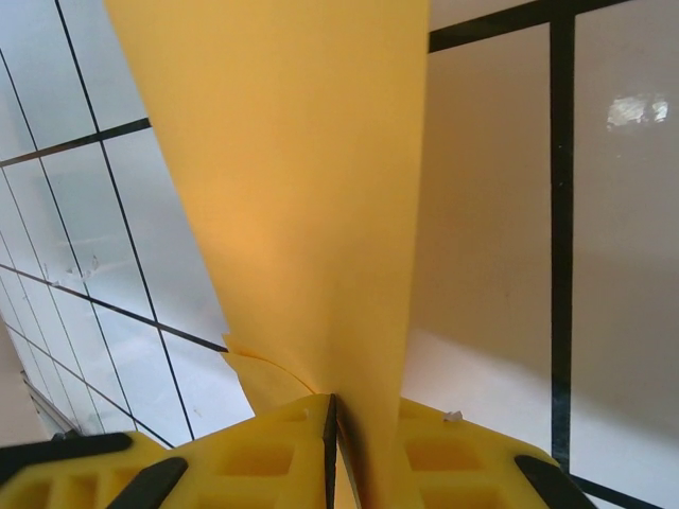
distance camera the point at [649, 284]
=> 7.5 centimeters.
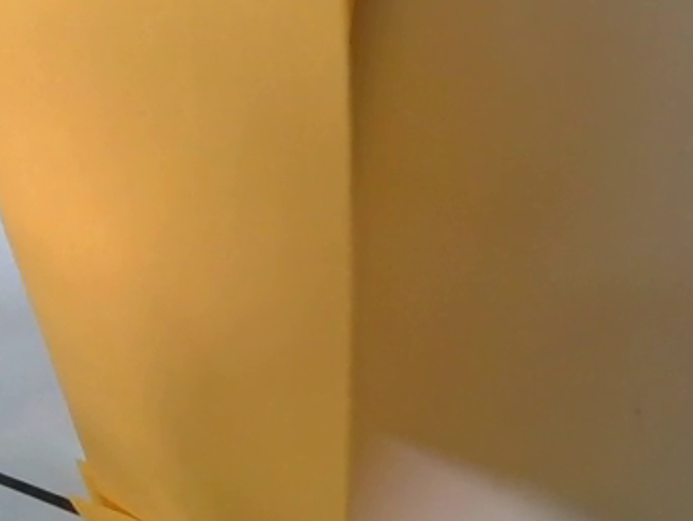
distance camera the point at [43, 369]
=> 16.5 centimeters.
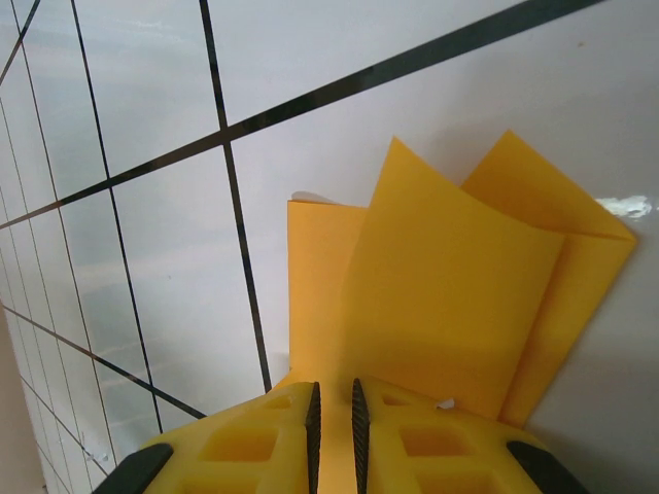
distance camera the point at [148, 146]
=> 14.9 centimeters.
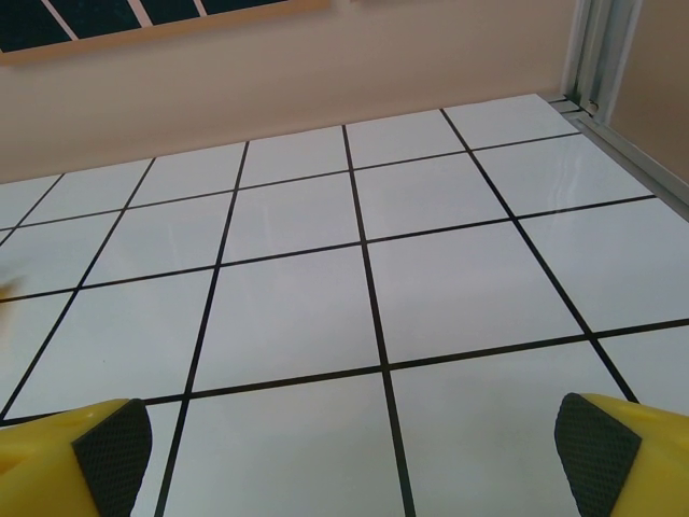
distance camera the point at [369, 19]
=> 41.2 centimeters.
